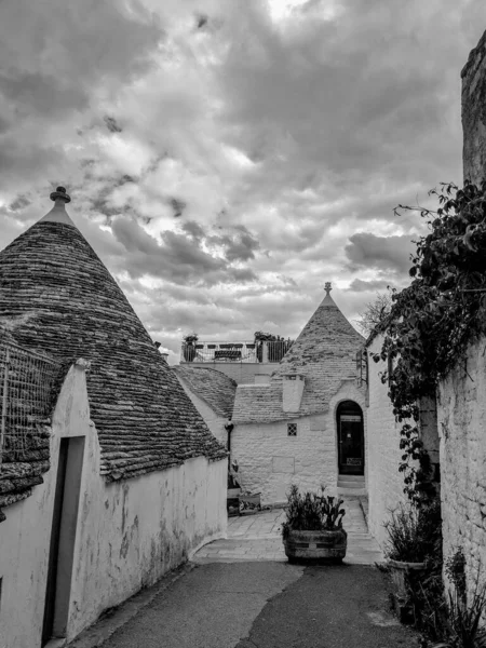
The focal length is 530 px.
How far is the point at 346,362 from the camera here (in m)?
20.5

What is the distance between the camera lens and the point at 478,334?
13.2 feet

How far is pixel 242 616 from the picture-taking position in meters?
5.74

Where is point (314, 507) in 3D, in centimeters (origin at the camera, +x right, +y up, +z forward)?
(112, -286, 824)

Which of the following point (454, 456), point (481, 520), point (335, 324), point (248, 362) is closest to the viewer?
point (481, 520)

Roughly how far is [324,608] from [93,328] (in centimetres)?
578

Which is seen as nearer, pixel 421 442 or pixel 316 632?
pixel 316 632

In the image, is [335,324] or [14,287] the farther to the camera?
[335,324]

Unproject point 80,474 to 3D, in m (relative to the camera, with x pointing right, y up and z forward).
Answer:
(-1.68, -1.55, 5.44)

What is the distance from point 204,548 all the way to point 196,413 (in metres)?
2.69

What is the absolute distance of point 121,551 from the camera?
6.40 m

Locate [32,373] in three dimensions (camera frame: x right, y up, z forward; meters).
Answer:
(-1.98, -0.46, 4.98)

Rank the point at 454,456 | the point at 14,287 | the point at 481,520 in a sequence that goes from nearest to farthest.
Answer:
1. the point at 481,520
2. the point at 454,456
3. the point at 14,287

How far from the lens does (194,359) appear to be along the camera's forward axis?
30266 millimetres

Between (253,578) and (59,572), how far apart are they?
10.3ft

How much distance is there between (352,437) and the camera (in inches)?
768

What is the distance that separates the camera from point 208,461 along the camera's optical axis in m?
10.6

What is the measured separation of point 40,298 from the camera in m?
9.25

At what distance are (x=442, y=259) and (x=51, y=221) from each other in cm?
897

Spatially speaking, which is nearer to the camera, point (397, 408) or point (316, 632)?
point (316, 632)

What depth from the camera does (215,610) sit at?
234 inches

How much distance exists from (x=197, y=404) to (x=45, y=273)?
1130 cm

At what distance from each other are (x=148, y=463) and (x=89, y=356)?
7.26 ft
